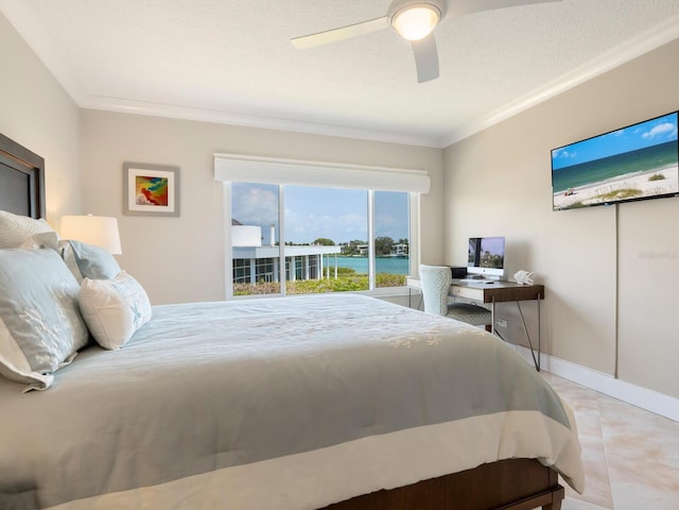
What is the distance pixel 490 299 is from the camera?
297 cm

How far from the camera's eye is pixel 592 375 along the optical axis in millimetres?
2762

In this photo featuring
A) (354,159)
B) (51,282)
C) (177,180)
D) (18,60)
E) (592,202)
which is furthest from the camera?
(354,159)

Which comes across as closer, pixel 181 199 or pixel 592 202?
pixel 592 202

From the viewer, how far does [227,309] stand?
2.06 metres

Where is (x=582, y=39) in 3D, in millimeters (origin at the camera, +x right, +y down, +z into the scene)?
(1674, -1477, 2350)

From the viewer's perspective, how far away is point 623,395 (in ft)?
8.30

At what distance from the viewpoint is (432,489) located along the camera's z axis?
121cm

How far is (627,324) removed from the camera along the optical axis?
2.51 meters

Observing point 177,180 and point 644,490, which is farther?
point 177,180

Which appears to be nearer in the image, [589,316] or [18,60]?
[18,60]

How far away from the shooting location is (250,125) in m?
3.67

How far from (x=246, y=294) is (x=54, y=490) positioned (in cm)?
298

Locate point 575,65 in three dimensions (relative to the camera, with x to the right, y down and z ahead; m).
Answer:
(1.87, -1.50, 2.70)

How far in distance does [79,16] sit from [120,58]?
18.2 inches

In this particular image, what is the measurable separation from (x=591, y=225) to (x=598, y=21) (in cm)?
143

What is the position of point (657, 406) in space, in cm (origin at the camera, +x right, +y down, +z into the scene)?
(216, 103, 232)

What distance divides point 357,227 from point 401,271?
85 cm

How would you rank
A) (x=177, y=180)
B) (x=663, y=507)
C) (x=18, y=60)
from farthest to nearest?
(x=177, y=180) → (x=18, y=60) → (x=663, y=507)

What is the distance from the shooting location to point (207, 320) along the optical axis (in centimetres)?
173

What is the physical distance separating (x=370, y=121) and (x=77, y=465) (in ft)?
12.3

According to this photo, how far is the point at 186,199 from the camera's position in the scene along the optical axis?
347cm

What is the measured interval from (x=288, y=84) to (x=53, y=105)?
1779 mm
